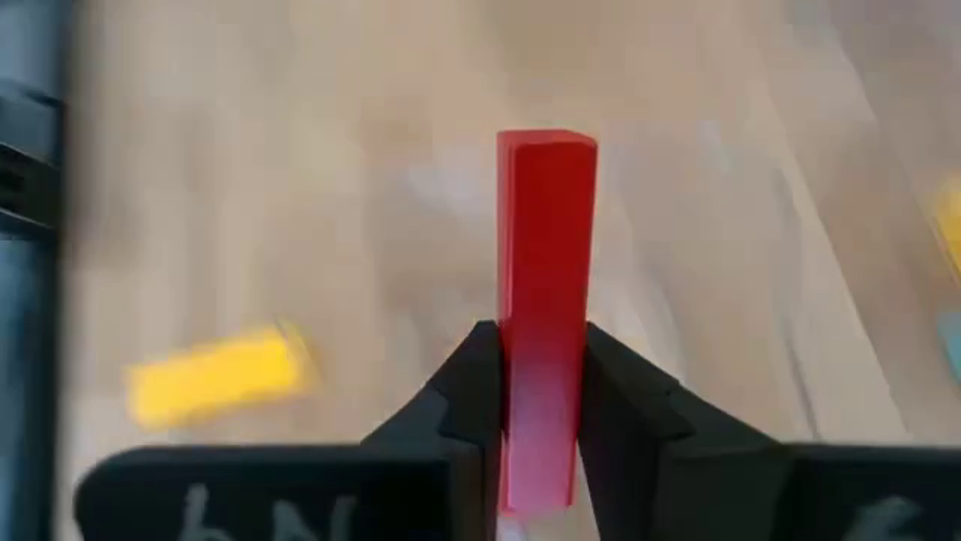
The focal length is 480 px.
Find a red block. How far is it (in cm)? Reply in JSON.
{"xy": [545, 157], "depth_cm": 7.6}
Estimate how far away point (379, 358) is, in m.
0.253
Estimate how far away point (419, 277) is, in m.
0.264
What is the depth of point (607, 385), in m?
0.077
